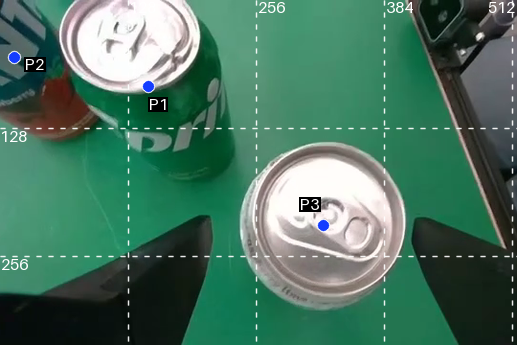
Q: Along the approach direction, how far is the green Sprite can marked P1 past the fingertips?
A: 1.0 in
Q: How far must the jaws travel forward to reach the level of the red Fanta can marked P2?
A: 2.8 in
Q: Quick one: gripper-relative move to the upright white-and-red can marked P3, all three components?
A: right by 0.1 in, up by 0.1 in, back by 0.1 in
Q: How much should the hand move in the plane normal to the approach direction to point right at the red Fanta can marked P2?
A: left by 5.9 in, up by 2.3 in
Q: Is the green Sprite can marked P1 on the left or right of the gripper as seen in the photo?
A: left
